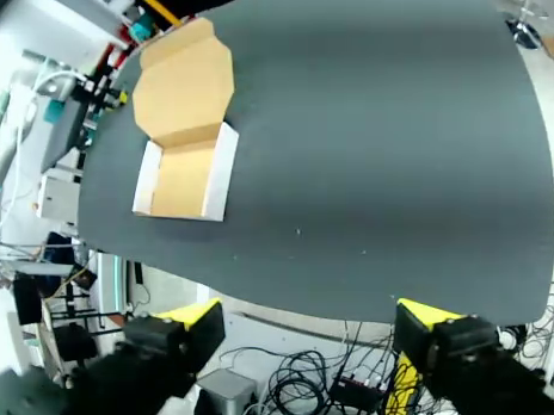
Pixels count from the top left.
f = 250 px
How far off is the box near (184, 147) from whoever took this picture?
44.0 cm
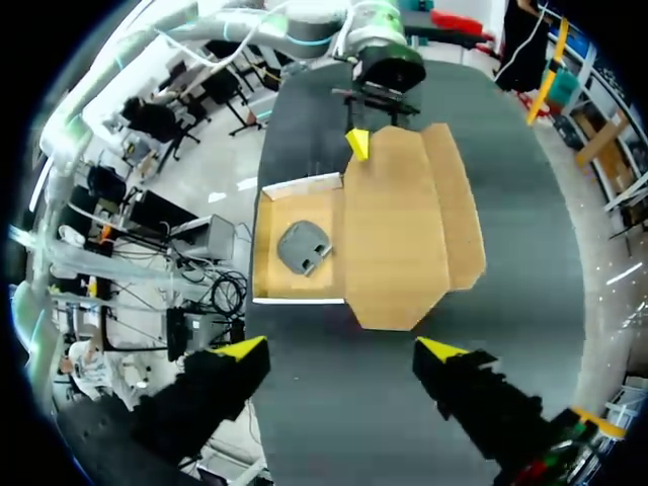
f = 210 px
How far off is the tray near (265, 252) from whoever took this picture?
34.8 cm
